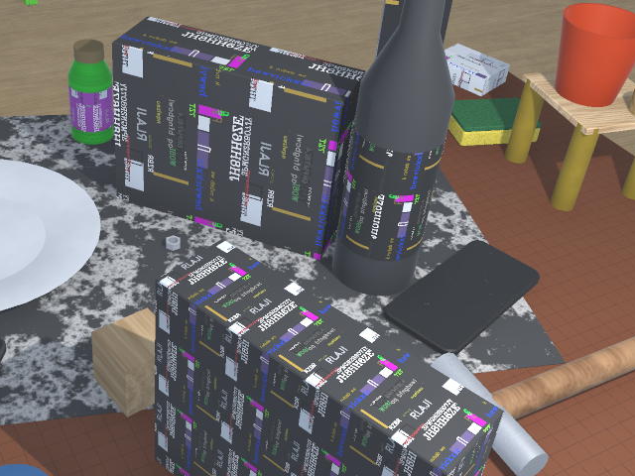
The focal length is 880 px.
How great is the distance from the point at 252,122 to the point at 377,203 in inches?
5.14

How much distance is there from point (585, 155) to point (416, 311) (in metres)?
0.267

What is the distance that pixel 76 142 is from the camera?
935 mm

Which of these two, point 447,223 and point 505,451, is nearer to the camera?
point 505,451

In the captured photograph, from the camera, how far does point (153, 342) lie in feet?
2.115

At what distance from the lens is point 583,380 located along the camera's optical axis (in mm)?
705

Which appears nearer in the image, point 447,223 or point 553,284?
point 553,284

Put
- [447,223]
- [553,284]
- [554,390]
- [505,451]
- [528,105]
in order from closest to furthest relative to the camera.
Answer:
[505,451], [554,390], [553,284], [447,223], [528,105]

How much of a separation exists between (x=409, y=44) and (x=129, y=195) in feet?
1.086

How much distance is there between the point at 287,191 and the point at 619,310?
0.321 m

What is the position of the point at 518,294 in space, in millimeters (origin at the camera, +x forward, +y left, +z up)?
(802, -181, -50)

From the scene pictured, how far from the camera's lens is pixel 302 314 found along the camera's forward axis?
1.673 ft

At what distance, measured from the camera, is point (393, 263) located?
770 mm

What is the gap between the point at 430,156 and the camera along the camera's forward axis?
0.711 m

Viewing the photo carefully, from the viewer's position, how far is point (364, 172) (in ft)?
2.374

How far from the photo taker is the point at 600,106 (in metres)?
0.912

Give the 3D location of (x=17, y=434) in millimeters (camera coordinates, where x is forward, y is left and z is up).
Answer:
(625, 214, -140)

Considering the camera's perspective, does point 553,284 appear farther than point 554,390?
Yes

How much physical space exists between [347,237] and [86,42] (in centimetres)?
35.2

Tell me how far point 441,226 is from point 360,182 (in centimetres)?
18.1

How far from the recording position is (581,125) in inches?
34.59

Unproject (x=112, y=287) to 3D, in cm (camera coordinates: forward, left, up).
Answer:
(75.9, 17.7, -4.2)

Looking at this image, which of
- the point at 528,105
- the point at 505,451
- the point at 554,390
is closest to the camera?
the point at 505,451
